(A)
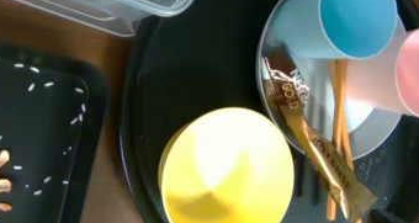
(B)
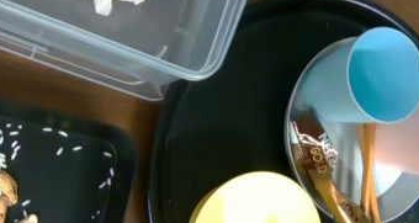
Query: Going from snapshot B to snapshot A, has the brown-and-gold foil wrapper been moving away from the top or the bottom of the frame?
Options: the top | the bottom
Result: the bottom
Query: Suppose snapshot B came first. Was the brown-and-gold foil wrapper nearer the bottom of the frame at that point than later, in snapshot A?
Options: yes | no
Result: yes
